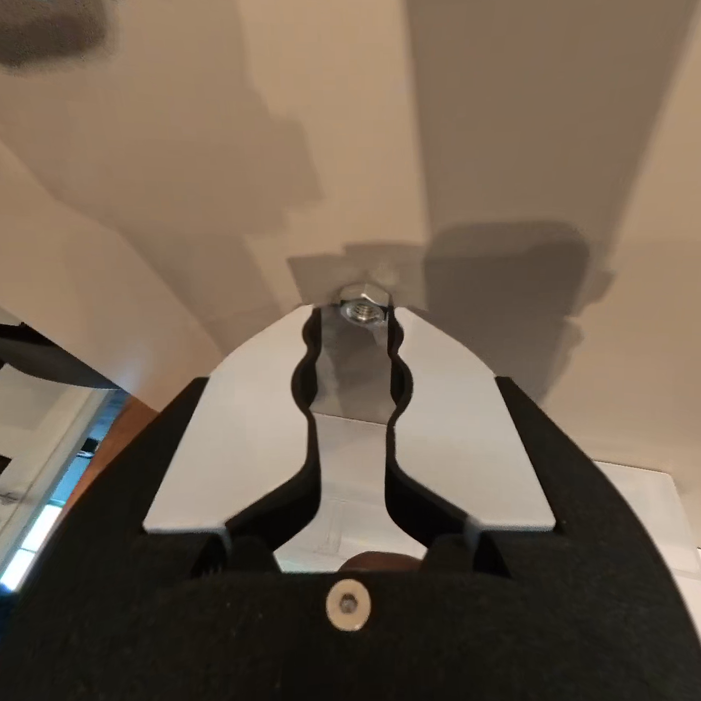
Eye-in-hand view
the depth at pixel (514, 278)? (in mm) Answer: 118 mm
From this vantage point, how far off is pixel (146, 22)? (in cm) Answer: 8.0 cm
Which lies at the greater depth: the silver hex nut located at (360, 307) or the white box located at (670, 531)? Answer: the white box
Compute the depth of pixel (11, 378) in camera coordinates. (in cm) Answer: 183.9 cm
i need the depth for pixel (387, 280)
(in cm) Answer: 13.3 cm
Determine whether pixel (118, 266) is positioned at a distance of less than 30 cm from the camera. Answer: yes
